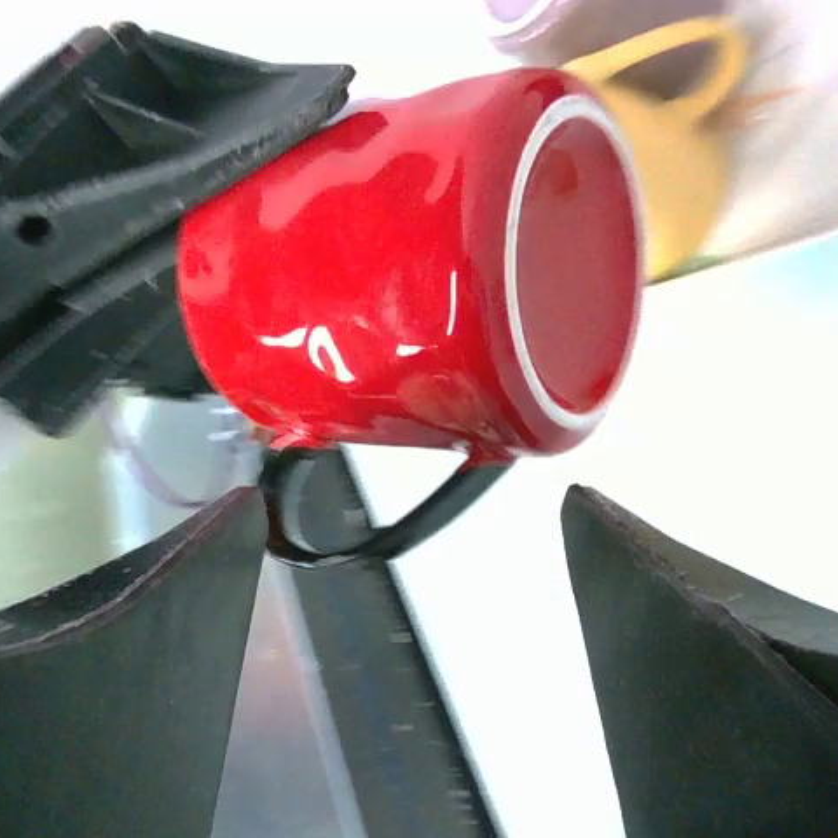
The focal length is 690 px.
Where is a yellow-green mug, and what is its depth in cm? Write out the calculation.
Position in the image: (680, 156)
Edge pixels: (646, 34), (719, 212)
Size in pixels = √((719 − 646)² + (212 − 34)²) = 192 px
Actual size ≈ 8.3 cm
Depth = focal length × actual size ÷ size in pixels = 690 × 8.3 ÷ 192 = 29.8 cm
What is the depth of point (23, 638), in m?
0.07
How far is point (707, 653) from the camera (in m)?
0.08
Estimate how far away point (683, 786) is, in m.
0.09
